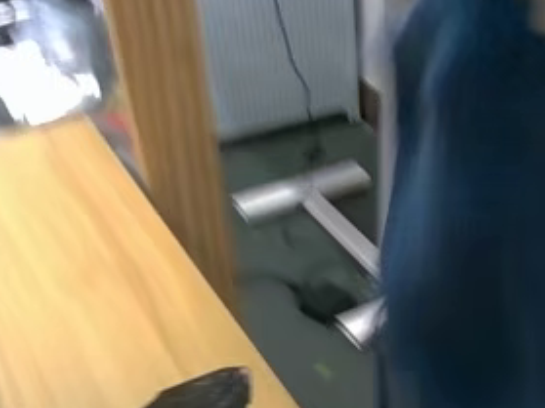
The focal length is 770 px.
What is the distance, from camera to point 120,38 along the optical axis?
45.5 cm

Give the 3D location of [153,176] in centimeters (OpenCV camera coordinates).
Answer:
(-7.2, -1.5, 49.1)

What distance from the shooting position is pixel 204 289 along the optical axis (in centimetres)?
38.9

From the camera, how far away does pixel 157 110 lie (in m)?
0.476

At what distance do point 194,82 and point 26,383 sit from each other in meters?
0.209

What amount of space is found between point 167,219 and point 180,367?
17.6 cm

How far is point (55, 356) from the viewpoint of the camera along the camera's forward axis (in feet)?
1.169

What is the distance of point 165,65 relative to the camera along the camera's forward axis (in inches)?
18.36

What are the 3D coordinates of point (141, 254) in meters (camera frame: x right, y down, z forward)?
(-0.068, 0.028, 0.418)

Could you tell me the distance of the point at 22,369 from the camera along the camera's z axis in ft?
1.151

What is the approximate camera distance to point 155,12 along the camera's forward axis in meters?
0.453

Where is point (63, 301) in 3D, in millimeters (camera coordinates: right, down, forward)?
(-103, 50, 392)

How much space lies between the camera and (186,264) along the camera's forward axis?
1.340 feet

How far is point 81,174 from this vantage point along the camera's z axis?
1.645ft
